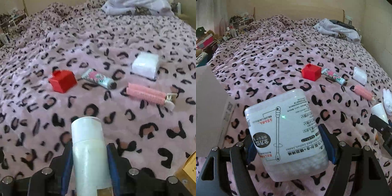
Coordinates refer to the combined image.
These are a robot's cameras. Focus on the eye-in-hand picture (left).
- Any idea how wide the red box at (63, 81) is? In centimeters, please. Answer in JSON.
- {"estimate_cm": 6.6}
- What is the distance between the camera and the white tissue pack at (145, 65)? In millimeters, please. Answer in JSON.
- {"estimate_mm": 274}
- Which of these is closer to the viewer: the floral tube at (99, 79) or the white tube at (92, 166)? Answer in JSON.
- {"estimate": "white tube"}
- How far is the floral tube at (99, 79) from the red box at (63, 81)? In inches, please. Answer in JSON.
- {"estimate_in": 3.4}
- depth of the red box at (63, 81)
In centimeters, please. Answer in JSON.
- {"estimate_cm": 31.5}
